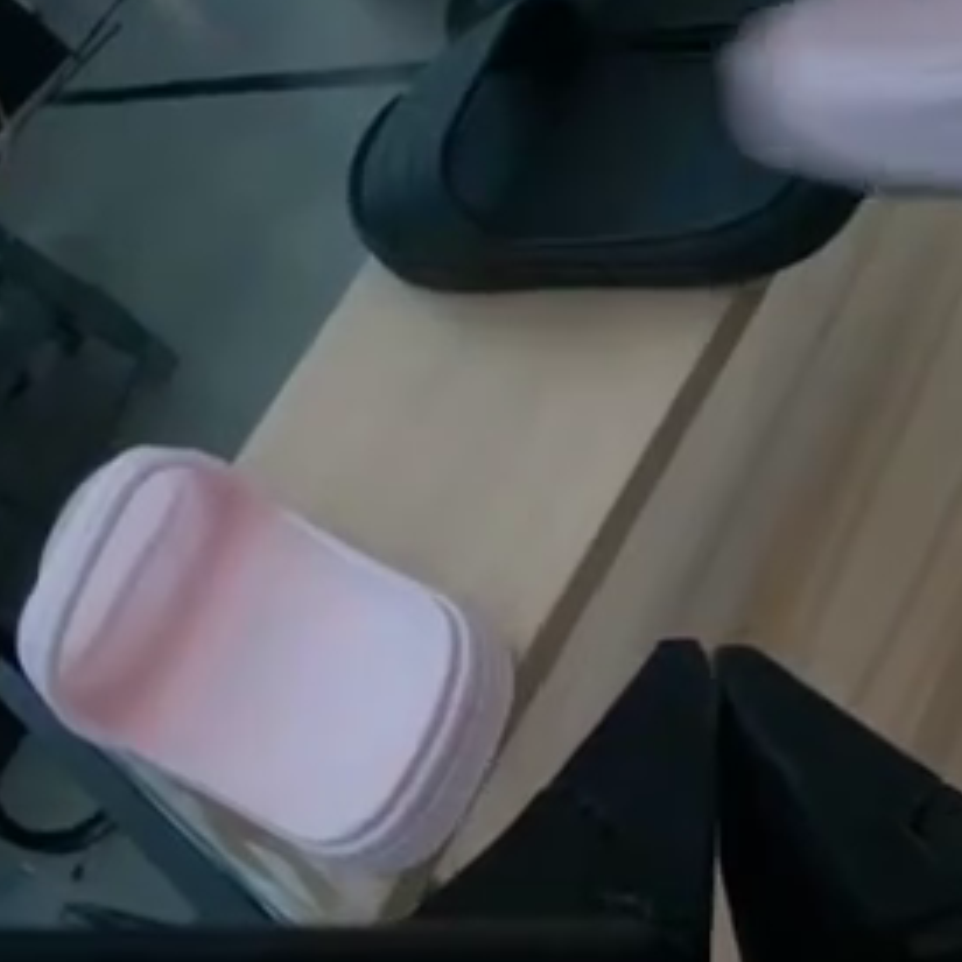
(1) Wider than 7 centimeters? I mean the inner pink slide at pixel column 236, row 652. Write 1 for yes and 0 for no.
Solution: 1
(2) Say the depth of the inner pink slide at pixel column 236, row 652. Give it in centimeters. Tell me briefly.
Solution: I'd estimate 36.1 centimeters.
